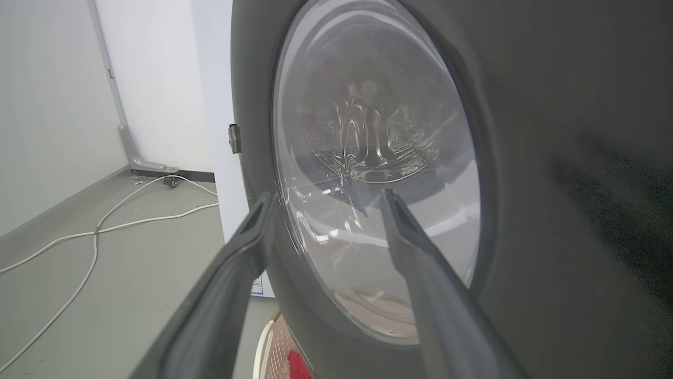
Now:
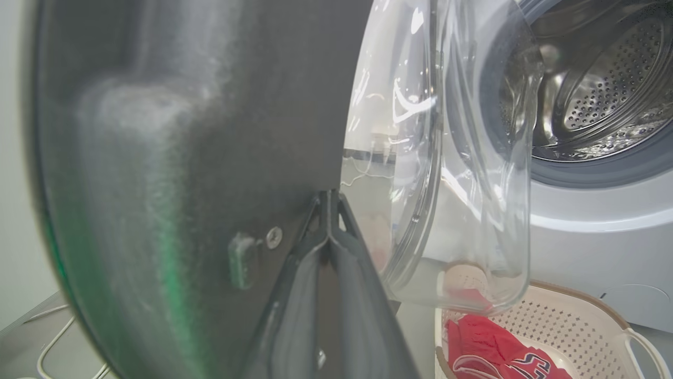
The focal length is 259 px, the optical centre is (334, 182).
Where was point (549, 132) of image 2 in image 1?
[379, 155]
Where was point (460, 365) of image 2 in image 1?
out of view
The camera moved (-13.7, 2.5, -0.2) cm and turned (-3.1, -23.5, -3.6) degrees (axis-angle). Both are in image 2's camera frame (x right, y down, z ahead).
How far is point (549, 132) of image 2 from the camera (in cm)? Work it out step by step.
In image 1: (379, 155)
Lens distortion: too large to triangulate
Depth ≈ 72.6 cm
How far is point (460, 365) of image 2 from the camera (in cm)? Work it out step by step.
In image 1: out of view, so can't triangulate
Depth ≈ 42.1 cm
